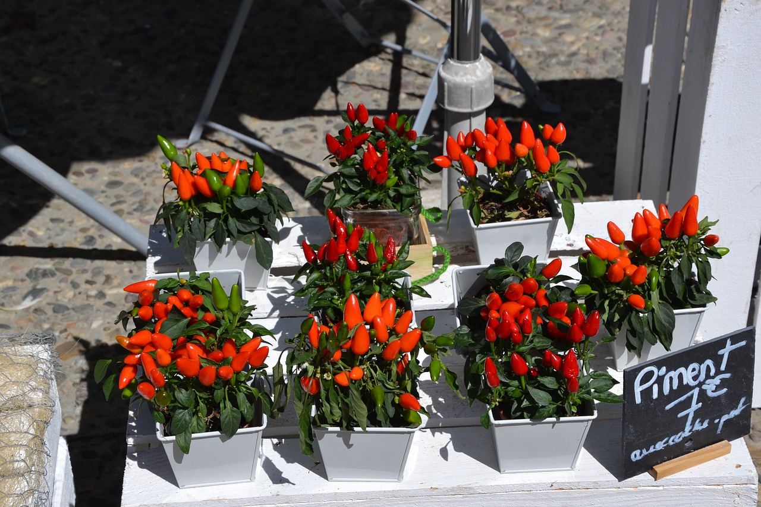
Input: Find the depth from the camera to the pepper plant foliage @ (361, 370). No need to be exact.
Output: approximately 47 in
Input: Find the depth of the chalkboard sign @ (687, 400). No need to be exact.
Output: approximately 51 in
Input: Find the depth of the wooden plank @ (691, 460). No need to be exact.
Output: approximately 51 in
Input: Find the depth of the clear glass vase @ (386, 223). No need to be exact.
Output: approximately 58 in
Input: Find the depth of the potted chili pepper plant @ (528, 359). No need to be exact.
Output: approximately 49 in
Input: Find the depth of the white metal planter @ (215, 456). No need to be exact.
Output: approximately 50 in
